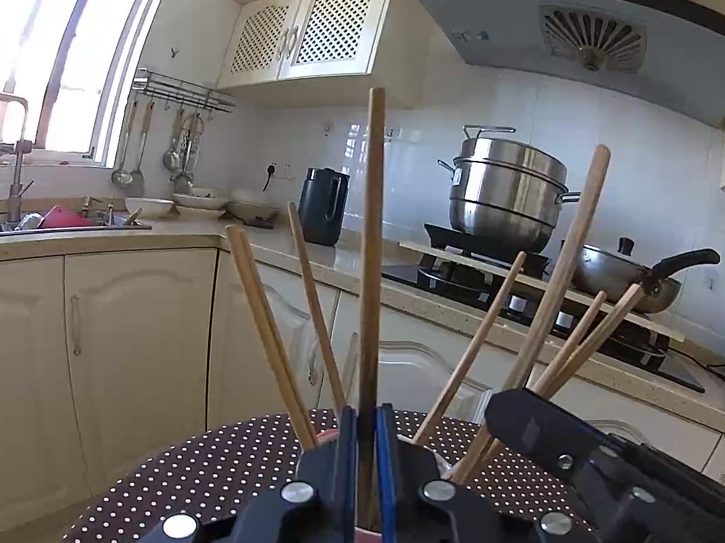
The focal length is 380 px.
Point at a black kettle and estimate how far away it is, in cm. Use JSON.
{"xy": [323, 206], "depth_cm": 109.0}
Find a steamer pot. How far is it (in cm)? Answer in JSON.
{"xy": [507, 194], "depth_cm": 76.6}
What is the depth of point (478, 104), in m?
1.102
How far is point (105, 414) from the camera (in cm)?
77.7
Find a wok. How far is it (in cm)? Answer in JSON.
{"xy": [623, 274], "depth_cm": 61.8}
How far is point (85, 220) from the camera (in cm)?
80.2
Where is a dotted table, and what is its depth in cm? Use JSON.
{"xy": [162, 501], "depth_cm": 23.4}
